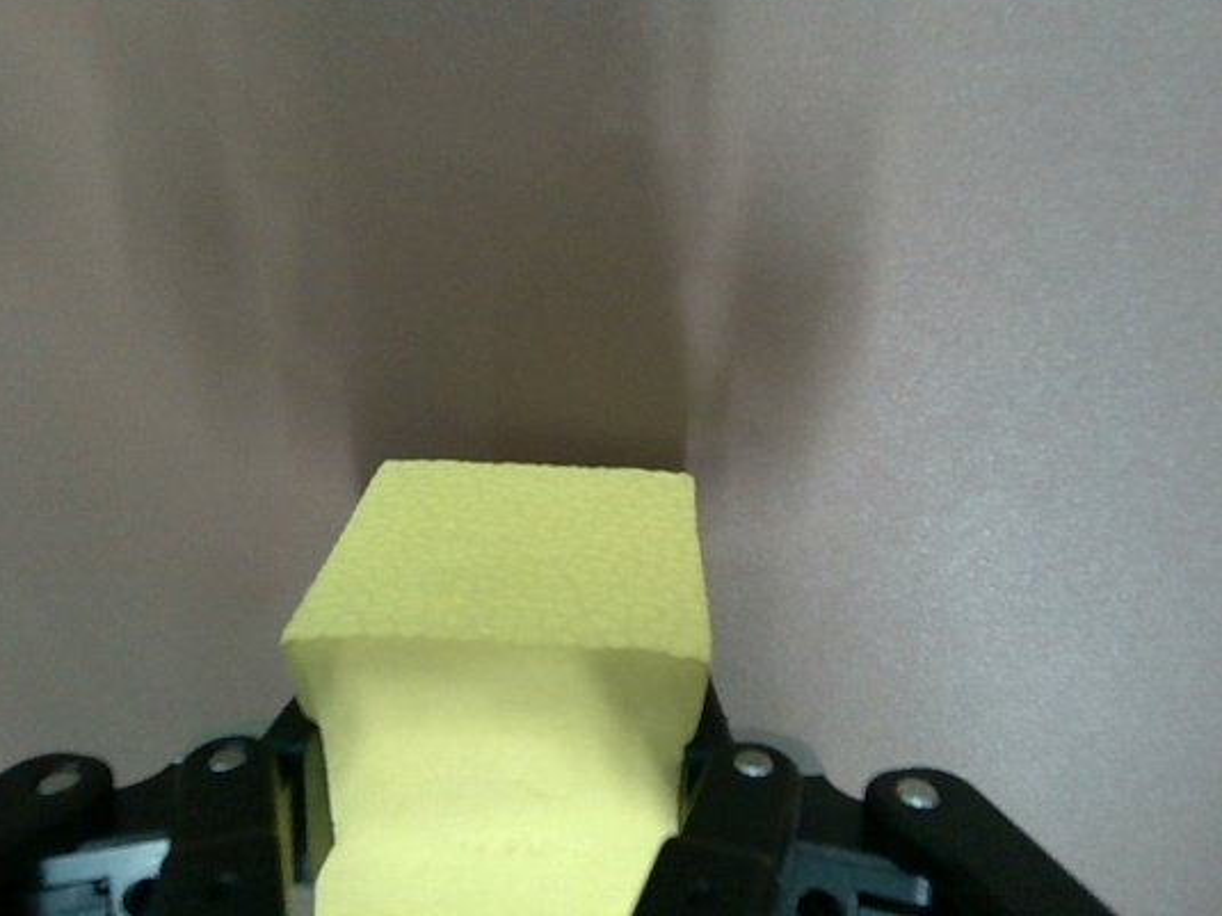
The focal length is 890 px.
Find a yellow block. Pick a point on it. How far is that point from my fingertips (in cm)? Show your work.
Where the fingertips would meet: at (518, 712), depth ≈ 16.4 cm
Yellow block: at (499, 636), depth ≈ 11.7 cm
Ahead = object depth − fingertip depth = 11.7 − 16.4 = -4.7 cm
Right of the fingertips ≈ 0.0 cm
Down from the fingertips ≈ -2.8 cm
Straight-line distance = √(ahead² + right² + down²) = √((-4.7)² + 0.0² + (-2.8)²) = 5.5 cm
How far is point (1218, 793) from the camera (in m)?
0.171
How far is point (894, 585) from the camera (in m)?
0.172
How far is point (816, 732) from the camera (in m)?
0.186
